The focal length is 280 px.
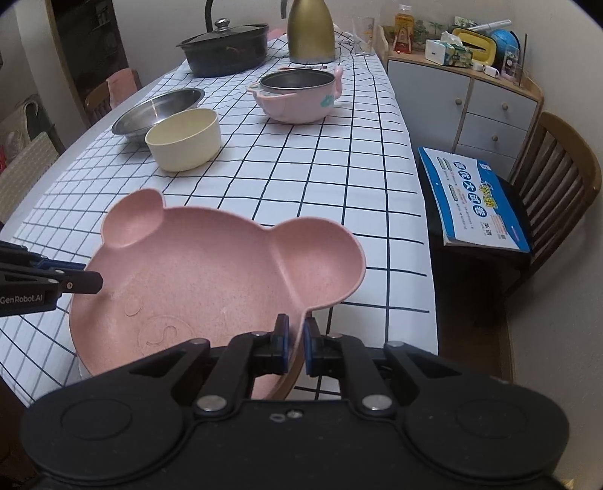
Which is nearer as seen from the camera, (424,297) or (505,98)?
(424,297)

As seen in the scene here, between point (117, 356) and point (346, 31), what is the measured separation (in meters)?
1.121

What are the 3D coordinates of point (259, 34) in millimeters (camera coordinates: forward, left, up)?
(593, 99, 614)

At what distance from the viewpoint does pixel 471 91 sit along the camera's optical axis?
667mm

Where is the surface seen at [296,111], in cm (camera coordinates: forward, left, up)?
(37.9, 0.0, 21.7)

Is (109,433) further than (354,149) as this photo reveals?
No

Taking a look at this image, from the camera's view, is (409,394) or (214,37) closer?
(409,394)

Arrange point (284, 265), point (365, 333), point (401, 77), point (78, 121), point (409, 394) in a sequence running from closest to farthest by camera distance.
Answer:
point (409, 394), point (284, 265), point (365, 333), point (401, 77), point (78, 121)

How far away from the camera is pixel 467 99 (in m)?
0.693

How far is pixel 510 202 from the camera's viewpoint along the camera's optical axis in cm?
71.2

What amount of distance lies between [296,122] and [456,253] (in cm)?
51.4

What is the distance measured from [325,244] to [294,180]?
172 millimetres

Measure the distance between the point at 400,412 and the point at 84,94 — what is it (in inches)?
159.79

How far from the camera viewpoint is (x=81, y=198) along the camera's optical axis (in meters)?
0.362

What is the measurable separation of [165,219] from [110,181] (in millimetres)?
276

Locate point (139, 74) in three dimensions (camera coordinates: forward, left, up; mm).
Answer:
(1091, 840, 979)

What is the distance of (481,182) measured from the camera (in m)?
0.749

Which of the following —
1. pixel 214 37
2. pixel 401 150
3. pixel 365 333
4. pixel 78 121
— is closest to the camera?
pixel 365 333

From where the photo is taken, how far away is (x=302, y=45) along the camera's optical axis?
633 millimetres

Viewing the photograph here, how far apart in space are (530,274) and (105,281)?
3.070ft

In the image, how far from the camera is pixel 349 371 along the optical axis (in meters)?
0.072

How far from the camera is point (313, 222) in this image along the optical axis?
18.2 centimetres

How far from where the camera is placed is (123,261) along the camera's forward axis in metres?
0.200
